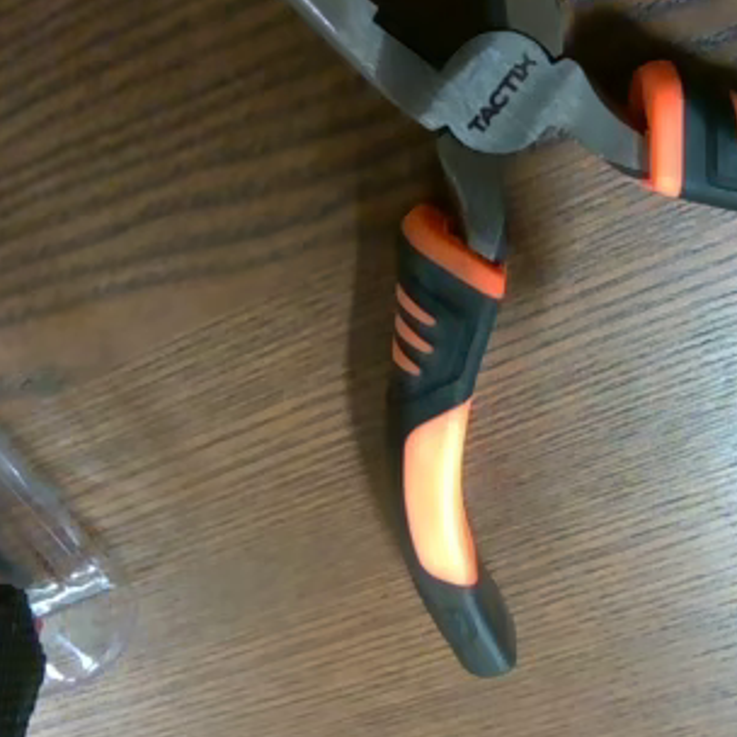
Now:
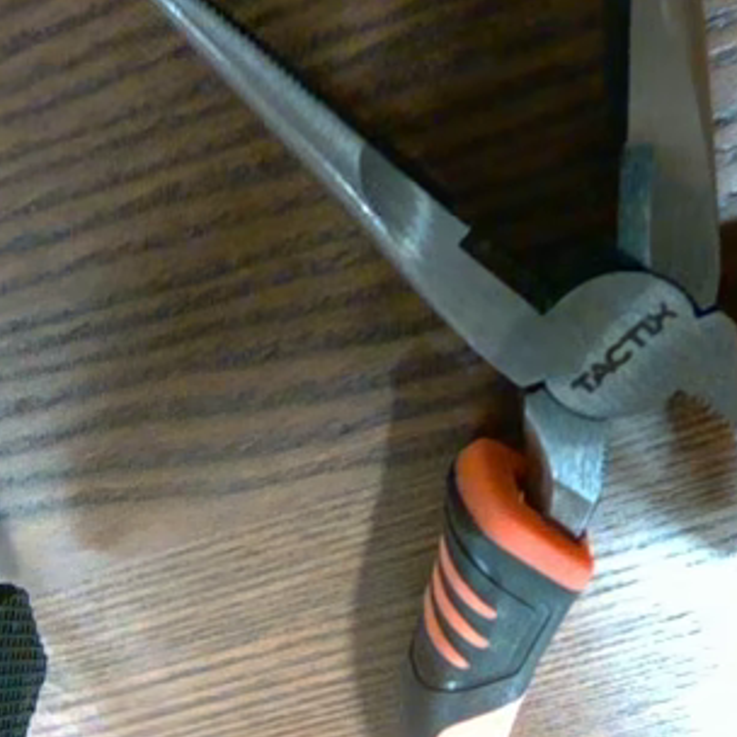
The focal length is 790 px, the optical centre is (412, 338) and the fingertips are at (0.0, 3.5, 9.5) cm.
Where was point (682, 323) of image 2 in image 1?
[541, 69]
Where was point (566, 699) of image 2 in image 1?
[528, 453]
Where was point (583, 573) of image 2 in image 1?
[494, 280]
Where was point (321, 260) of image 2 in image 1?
[292, 69]
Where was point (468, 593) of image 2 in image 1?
[416, 310]
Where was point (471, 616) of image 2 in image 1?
[419, 328]
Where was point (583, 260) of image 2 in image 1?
[465, 29]
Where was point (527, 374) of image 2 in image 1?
[435, 120]
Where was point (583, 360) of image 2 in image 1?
[473, 105]
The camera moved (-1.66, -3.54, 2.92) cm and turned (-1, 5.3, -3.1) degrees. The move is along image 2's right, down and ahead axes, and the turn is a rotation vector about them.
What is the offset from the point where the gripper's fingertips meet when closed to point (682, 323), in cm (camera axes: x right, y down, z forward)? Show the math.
Same point in image 1: (541, 69)
Lens distortion: small
With the camera's turn undone = (541, 69) rotated by (1, -5.3, 3.1) degrees = (482, 62)
Parallax in y = 62 - 323 = -261 px
Pixels from centre = 62 - 338 = -276 px
Depth = (focal length * move down - pixels from centre * move ahead) / parallax = (790 * (-3.54) - (-276) * 2.92) / (-261) = (-2796.6 - (-805.92)) / (-261) = -1990.68 / (-261) = 7.6 cm
Right of the camera = (x - centre x) * depth / focal length = (682 - 412) * 7.6 / 790 = 2.6 cm
Down from the camera = (y - centre y) * depth / focal length = (323 - 338) * 7.6 / 790 = -0.1 cm
From the fingertips = (right, down, depth) - fingertips = (2.6, -0.1, 7.6) - (0.0, 3.5, 9.5) = (2.6, -3.6, -1.9) cm
If I closed now, would that point be between the fingertips? no
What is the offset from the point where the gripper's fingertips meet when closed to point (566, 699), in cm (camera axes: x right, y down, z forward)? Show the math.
Same point in image 1: (528, 453)
Lens distortion: small
With the camera's turn undone = (528, 453) rotated by (1, -5.3, 3.1) degrees = (448, 442)
Parallax in y = 442 - 699 = -257 px
Pixels from centre = 442 - 338 = 104 px
Depth = (focal length * move down - pixels from centre * move ahead) / parallax = (790 * (-3.54) - 104 * 2.92) / (-257) = (-2796.6 - 303.68) / (-257) = -3100.28 / (-257) = 12.1 cm
Right of the camera = (x - centre x) * depth / focal length = (566 - 412) * 12.1 / 790 = 2.4 cm
Down from the camera = (y - centre y) * depth / focal length = (699 - 338) * 12.1 / 790 = 5.5 cm
From the fingertips = (right, down, depth) - fingertips = (2.4, 5.5, 12.1) - (0.0, 3.5, 9.5) = (2.4, 2.0, 2.6) cm
If I closed now, would that point be between the fingertips? no
